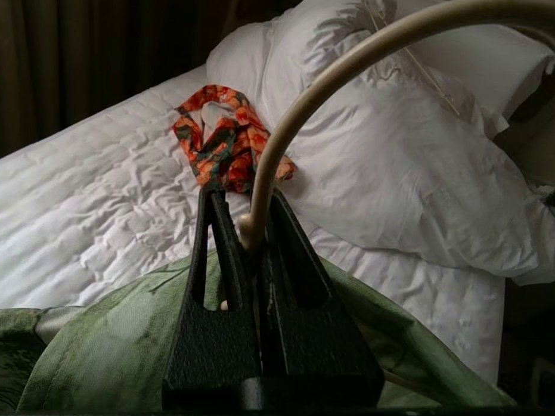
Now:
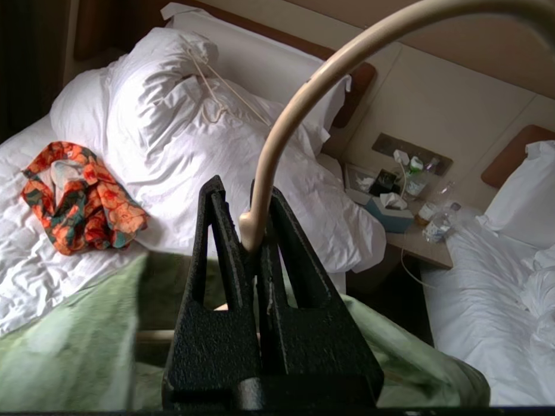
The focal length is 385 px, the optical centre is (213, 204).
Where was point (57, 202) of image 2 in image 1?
[205, 140]
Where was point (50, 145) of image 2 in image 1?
[204, 88]
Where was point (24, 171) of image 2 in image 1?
[177, 109]
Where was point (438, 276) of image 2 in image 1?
out of view
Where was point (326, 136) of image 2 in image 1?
[504, 125]
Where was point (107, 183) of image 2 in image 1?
[257, 128]
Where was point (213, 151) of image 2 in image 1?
[380, 107]
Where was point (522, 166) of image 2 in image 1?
out of view
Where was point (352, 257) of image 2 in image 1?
[526, 260]
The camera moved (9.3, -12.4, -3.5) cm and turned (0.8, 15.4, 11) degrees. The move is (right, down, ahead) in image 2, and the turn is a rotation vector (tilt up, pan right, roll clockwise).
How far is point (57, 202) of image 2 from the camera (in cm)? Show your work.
In image 1: (205, 140)
Lens distortion: small
With the camera's turn undone = (205, 140) rotated by (-0.8, -15.4, -11) degrees = (87, 156)
Parallax in y = 156 − 202 = -46 px
Pixels from centre = 156 − 204 = -48 px
Depth = (focal length × move down − pixels from centre × move ahead) / parallax = (385 × (-12.4) − (-48) × (-3.5)) / (-46) = (-4774 − 168) / (-46) = -4942 / (-46) = 107.4 cm
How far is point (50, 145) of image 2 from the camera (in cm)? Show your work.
In image 1: (204, 88)
Lens distortion: small
With the camera's turn undone = (204, 88) rotated by (-0.8, -15.4, -11) degrees = (75, 102)
Parallax in y = 102 − 145 = -43 px
Pixels from centre = 102 − 204 = -102 px
Depth = (focal length × move down − pixels from centre × move ahead) / parallax = (385 × (-12.4) − (-102) × (-3.5)) / (-43) = (-4774 − 357) / (-43) = -5131 / (-43) = 119.3 cm
